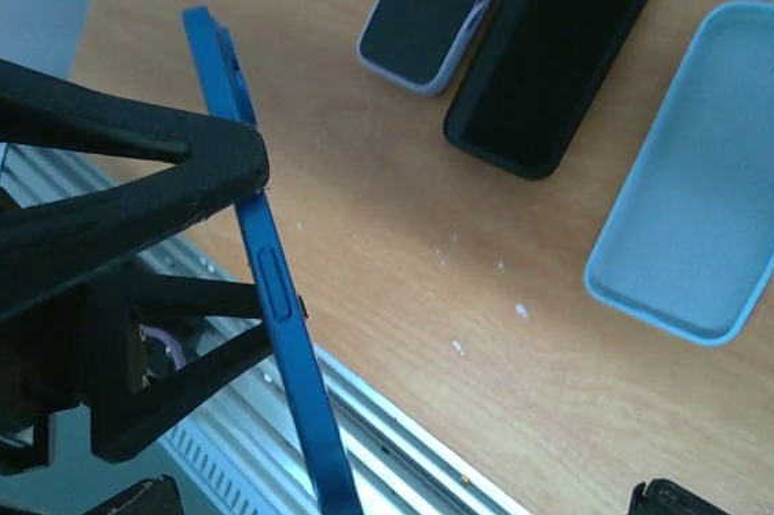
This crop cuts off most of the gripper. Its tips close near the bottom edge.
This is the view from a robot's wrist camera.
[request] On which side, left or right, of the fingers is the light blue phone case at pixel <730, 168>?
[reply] right
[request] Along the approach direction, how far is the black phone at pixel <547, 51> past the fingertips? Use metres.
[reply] 0.253 m
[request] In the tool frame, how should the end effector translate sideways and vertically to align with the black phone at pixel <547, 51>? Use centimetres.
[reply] 7.6 cm right / 7.4 cm up
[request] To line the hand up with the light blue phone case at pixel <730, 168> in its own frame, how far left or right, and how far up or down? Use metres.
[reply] 0.153 m right / 0.024 m up
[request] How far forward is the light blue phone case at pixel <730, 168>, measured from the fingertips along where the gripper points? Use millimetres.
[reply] 188 mm
